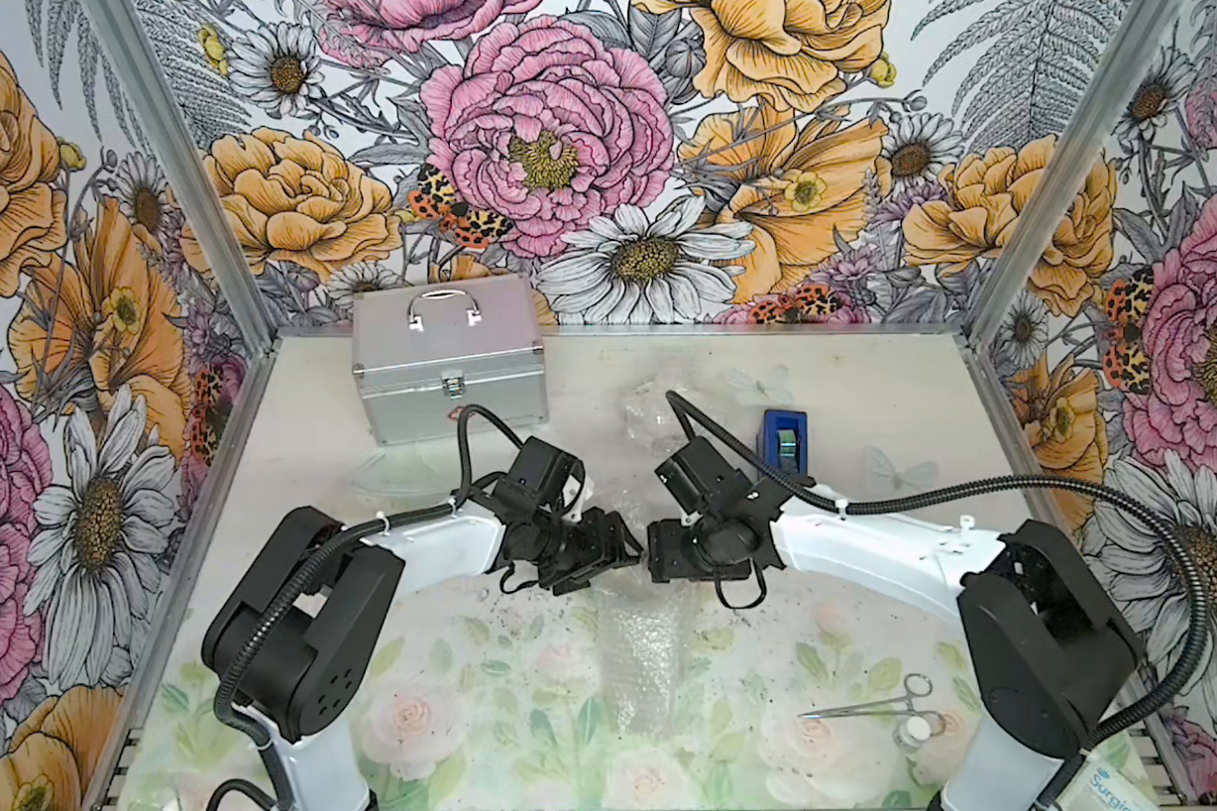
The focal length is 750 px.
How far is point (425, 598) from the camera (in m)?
0.945
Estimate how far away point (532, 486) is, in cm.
76.8
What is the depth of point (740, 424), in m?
1.139
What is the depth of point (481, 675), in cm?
87.9
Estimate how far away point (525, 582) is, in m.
0.820
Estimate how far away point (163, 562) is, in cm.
99.5
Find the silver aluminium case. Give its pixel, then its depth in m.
(421, 355), 0.998 m
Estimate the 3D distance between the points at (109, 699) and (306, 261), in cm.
64.7
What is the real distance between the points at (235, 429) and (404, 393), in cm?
35.3
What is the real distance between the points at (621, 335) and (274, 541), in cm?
81.8
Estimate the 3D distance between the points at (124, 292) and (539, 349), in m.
0.509
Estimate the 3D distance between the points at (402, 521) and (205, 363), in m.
0.670
